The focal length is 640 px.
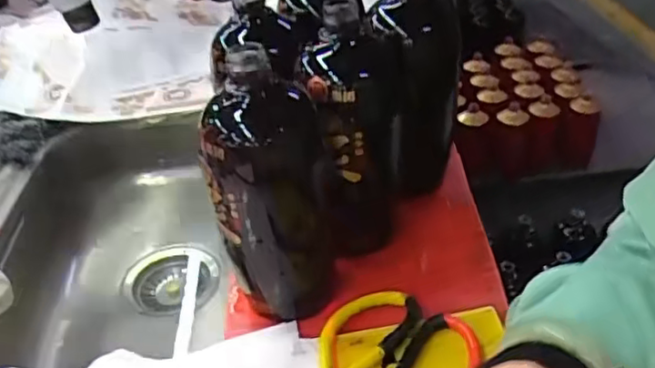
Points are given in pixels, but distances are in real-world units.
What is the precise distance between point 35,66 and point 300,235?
1.650ft

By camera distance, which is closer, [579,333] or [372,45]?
[579,333]

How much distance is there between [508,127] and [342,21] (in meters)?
1.341

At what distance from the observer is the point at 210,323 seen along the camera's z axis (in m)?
0.643

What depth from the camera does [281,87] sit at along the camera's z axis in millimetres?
409

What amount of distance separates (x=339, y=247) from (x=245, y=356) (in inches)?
4.79

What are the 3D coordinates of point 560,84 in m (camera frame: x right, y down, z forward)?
(0.679, -0.290, 1.868)

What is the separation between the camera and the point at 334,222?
52.3 cm

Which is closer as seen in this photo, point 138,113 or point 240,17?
point 240,17

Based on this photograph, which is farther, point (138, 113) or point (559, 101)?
point (559, 101)

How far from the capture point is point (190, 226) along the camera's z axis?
2.368 ft

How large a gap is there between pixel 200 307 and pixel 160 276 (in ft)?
0.235

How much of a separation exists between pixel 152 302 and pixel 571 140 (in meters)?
1.410

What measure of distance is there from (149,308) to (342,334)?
28.0 cm

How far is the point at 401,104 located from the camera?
0.586 metres

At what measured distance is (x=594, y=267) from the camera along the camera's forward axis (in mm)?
320

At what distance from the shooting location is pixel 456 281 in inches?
19.76

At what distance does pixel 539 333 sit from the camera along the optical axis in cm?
30.5

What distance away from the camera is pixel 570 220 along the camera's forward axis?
126.6cm

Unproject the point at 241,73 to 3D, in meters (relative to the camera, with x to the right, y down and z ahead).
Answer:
(-0.052, -0.067, 0.392)

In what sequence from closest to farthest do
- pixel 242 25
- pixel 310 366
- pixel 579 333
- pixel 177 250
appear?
1. pixel 579 333
2. pixel 310 366
3. pixel 242 25
4. pixel 177 250

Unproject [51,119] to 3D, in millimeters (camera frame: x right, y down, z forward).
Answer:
(-326, -76, 757)

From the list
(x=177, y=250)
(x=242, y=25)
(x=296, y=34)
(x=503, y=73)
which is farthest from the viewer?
(x=503, y=73)
